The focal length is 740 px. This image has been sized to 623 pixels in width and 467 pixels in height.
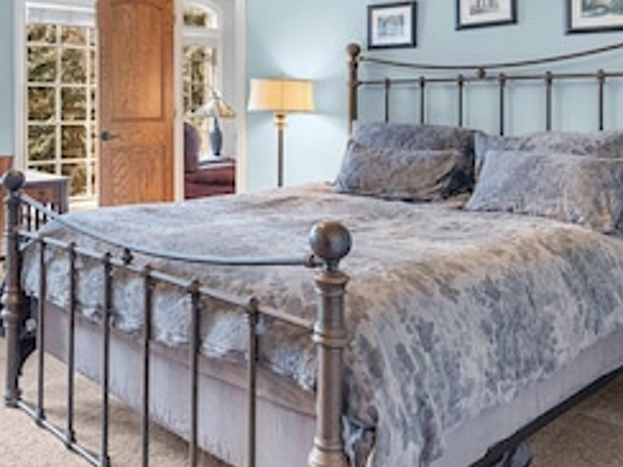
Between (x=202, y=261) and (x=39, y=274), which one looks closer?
(x=202, y=261)

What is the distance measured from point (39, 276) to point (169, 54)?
10.8 feet

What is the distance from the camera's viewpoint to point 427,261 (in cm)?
227

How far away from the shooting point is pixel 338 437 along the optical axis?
5.74 ft

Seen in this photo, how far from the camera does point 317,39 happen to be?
4.88 m

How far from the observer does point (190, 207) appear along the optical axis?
3.19 meters

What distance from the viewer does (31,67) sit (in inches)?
211

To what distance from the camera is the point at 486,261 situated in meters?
2.40

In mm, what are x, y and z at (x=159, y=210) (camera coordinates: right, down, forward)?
(-658, -100, 3085)

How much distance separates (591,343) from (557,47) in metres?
1.74

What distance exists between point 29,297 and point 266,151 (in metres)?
2.73

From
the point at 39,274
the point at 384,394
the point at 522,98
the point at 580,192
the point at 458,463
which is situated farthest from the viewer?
the point at 522,98

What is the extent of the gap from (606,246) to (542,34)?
140 centimetres

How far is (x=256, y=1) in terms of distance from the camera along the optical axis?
17.0ft

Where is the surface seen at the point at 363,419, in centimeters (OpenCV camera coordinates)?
(10, 41, 176)

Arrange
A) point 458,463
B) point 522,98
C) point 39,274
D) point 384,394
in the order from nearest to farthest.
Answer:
1. point 384,394
2. point 458,463
3. point 39,274
4. point 522,98

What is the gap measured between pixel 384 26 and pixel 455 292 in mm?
2747

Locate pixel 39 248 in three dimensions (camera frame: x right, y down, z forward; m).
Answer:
(-1.04, 0.06, 2.68)

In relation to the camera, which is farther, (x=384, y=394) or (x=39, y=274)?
(x=39, y=274)

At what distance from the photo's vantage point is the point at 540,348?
8.00ft

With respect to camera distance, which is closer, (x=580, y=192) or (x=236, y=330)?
(x=236, y=330)

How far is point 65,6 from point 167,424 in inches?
164

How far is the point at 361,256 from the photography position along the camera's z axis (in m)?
2.33
